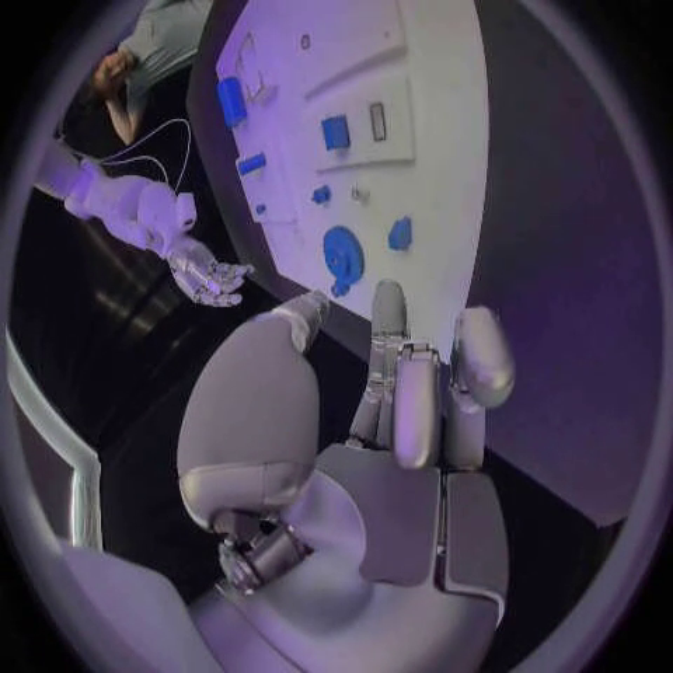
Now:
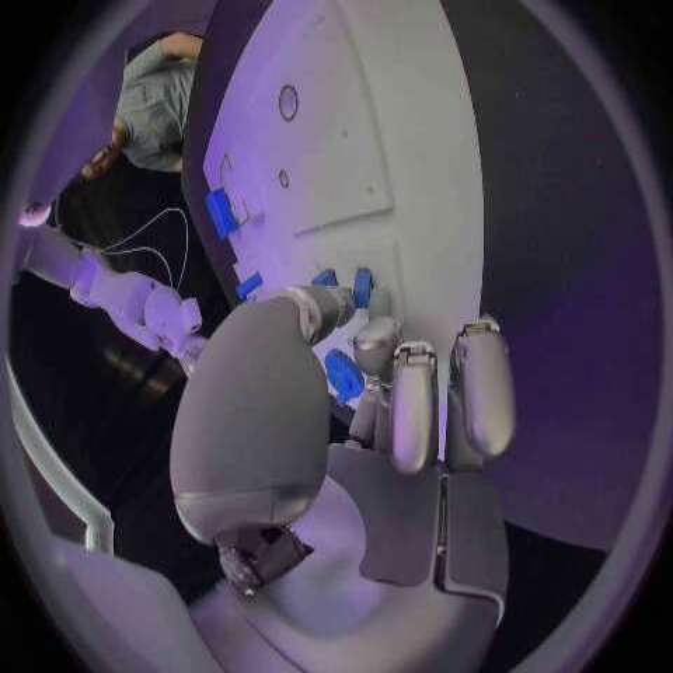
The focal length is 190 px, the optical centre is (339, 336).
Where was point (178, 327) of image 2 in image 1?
[171, 221]
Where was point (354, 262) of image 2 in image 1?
[366, 102]
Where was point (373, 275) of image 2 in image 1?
[385, 110]
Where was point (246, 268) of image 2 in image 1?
[249, 154]
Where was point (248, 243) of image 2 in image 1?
[255, 129]
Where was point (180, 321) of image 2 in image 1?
[173, 216]
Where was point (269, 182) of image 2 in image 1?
[290, 48]
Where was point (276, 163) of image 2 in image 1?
[300, 29]
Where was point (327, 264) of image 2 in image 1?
[338, 113]
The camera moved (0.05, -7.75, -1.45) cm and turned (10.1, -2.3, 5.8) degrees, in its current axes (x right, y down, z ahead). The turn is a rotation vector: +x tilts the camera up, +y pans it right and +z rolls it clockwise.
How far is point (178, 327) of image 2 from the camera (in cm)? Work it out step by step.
Same point in image 1: (171, 221)
Lens distortion: too large to triangulate
Depth ≈ 27.5 cm
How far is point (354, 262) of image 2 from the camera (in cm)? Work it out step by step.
Same point in image 1: (366, 102)
Lens distortion: too large to triangulate
Depth ≈ 13.5 cm
